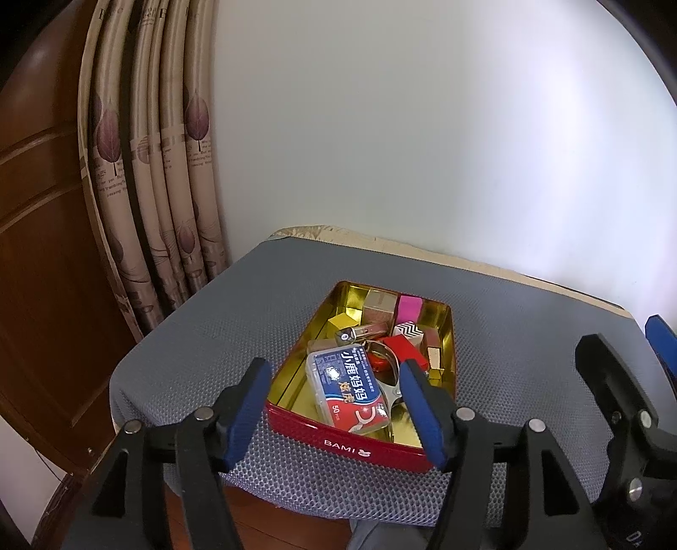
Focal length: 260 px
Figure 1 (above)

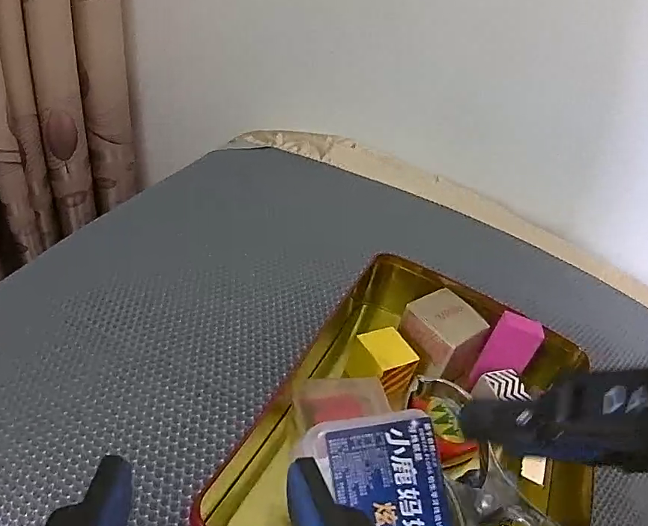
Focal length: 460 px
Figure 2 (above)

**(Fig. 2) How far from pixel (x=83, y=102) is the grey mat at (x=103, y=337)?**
~55.4 cm

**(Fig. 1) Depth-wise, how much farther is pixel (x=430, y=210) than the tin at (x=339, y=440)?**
That's about 38.9 cm.

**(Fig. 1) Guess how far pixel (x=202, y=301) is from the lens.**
Estimated at 44.0 cm.

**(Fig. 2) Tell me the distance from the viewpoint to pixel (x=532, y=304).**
43.9 cm, roughly.

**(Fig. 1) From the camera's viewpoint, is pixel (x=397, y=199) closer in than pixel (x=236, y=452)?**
no

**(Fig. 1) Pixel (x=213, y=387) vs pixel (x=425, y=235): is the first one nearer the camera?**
yes

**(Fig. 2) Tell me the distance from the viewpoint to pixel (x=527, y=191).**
Estimated at 58.3 cm.

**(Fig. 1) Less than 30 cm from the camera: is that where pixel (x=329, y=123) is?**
no

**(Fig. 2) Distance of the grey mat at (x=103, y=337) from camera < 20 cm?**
no

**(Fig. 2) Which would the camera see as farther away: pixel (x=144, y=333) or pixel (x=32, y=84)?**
Probably pixel (x=32, y=84).

